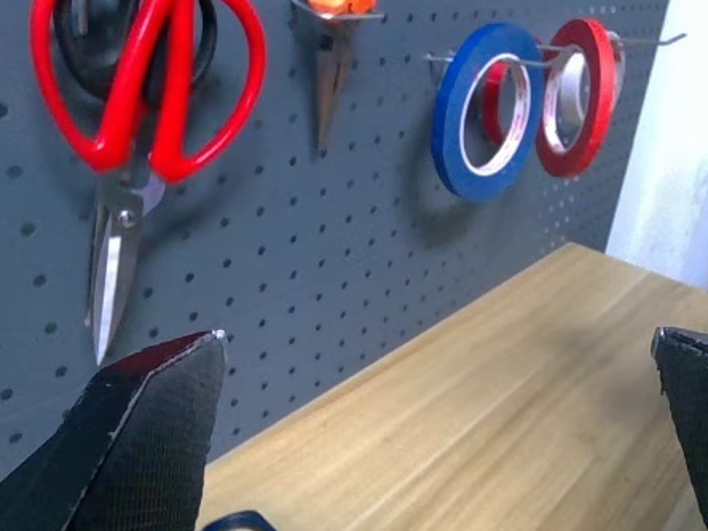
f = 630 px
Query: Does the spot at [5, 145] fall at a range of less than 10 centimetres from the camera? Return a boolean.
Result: false
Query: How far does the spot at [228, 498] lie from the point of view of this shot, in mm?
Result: ~373 millimetres
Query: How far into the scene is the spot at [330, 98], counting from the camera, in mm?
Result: ~346 millimetres
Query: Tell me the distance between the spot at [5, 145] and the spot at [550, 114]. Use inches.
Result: ~13.8 inches
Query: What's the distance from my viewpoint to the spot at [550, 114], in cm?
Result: ~45.2 centimetres
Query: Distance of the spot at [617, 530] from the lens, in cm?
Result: ~36.4 centimetres
